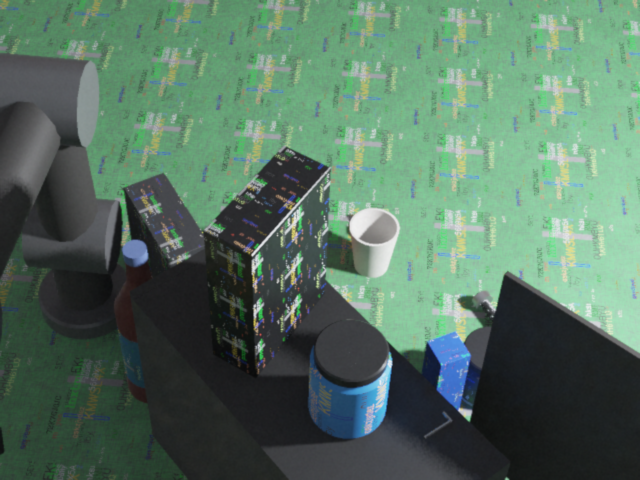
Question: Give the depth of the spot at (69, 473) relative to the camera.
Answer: That's 5.3 feet.

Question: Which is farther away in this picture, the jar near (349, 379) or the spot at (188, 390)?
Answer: The spot at (188, 390) sits farther back.

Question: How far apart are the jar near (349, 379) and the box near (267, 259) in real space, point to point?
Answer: Approximately 0.5 feet.

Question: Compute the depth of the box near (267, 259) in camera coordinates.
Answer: It's 3.9 feet away.

